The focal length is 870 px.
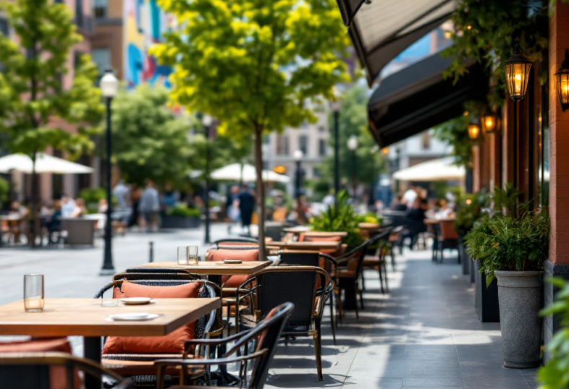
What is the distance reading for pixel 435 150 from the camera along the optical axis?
73614mm

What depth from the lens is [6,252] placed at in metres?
23.2

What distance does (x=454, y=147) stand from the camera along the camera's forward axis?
20160mm

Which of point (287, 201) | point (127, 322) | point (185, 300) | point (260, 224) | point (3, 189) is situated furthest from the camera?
point (287, 201)

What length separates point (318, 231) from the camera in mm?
12988

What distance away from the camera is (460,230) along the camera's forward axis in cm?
1524

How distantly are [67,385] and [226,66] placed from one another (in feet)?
38.6

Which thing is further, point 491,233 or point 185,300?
point 491,233

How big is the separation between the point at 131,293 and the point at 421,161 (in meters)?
69.0

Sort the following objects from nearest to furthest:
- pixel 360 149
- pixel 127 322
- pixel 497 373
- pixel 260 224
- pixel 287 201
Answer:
1. pixel 127 322
2. pixel 497 373
3. pixel 260 224
4. pixel 287 201
5. pixel 360 149

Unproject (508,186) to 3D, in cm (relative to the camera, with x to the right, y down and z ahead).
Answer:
(233, -8, 912)

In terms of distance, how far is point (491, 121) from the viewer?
14.0 meters

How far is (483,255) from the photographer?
7.55m

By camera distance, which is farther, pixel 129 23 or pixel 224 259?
pixel 129 23

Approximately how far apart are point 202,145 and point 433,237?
25.7 meters

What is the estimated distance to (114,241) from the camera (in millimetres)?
27735

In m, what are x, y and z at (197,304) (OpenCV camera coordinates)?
(-0.49, 0.62, 4.89)

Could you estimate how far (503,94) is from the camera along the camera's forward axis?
10.4 metres

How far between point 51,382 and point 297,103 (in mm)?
12850

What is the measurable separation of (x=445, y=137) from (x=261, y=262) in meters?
13.6

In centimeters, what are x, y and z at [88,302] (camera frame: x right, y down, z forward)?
(-115, 63, 511)

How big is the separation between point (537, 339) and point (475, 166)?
41.1 feet

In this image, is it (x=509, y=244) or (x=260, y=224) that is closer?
(x=509, y=244)
